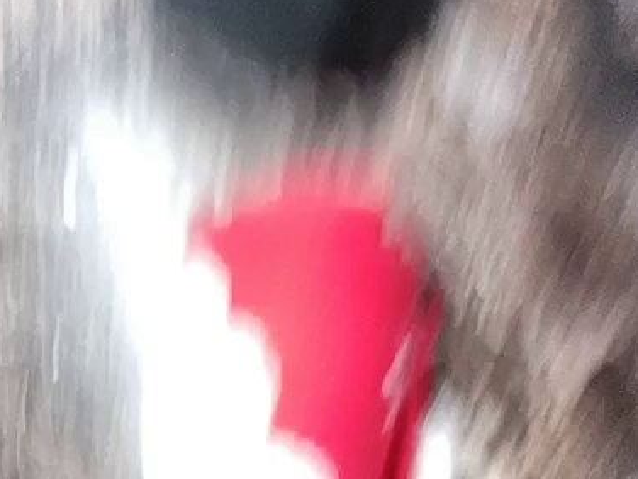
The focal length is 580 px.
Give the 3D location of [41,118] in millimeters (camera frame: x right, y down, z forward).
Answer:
(-48, -22, 93)

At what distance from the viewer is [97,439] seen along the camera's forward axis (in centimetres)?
9.6

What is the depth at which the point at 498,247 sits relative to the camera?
8.8cm

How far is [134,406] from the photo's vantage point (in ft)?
0.31

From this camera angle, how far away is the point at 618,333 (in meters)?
0.09

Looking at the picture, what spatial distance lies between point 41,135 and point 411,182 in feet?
0.21

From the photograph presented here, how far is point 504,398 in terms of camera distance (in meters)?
0.09

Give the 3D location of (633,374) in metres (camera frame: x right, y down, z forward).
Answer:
(0.053, 0.022, 0.087)

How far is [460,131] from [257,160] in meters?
0.03

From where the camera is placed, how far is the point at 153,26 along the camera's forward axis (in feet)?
0.29

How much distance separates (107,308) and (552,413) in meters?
0.08

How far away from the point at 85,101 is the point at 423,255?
0.06 meters

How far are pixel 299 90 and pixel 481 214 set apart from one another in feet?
0.11

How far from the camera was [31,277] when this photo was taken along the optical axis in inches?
3.74

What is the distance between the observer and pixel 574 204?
86 millimetres

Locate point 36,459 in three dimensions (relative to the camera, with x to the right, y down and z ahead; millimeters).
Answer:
(-54, 43, 97)

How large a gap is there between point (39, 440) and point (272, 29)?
85 millimetres

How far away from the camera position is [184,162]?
0.296ft
